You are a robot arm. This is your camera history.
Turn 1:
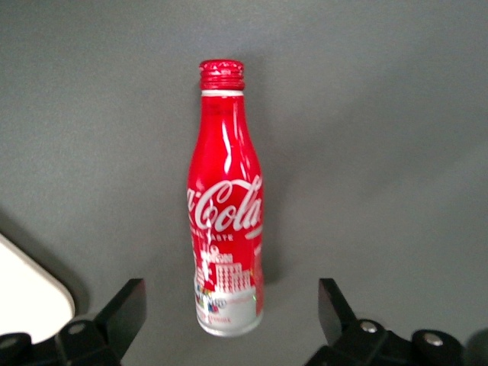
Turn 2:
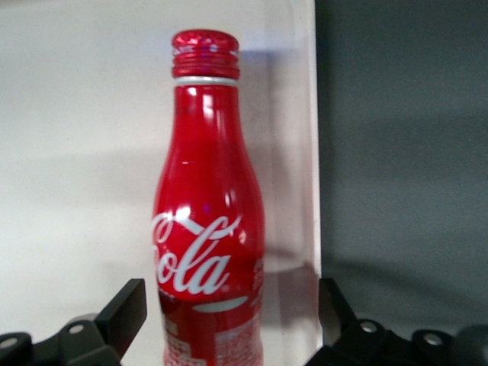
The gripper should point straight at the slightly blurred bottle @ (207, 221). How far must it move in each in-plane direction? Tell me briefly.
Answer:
0.6cm left and 4.2cm up in the gripper's frame.
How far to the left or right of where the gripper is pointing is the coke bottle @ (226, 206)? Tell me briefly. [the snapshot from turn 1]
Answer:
For the coke bottle @ (226, 206): 0.3cm left.
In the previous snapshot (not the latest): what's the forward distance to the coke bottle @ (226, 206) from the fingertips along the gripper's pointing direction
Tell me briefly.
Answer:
2.8cm in the pointing direction.
